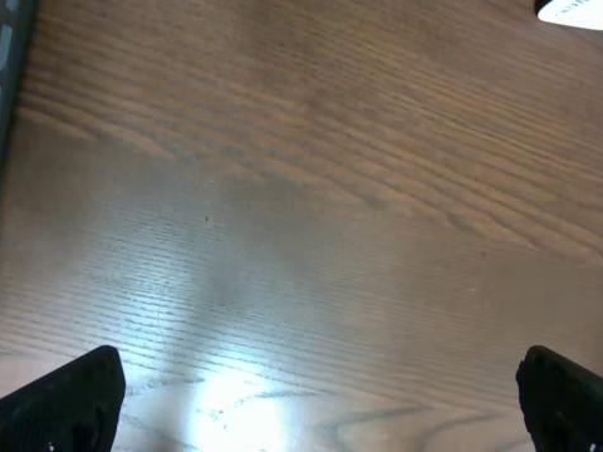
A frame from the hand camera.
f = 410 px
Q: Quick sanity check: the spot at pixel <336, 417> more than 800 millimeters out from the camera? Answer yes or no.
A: No
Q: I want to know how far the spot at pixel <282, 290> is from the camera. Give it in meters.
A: It's about 0.357 meters away.
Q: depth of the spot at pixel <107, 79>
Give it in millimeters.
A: Close to 307 millimeters.
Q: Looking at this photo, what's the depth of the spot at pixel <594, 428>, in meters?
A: It's about 0.064 meters away.
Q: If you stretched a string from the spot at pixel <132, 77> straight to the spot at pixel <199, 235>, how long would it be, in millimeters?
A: About 130 millimeters, straight-line.
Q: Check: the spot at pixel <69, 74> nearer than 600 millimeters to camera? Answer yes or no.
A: Yes
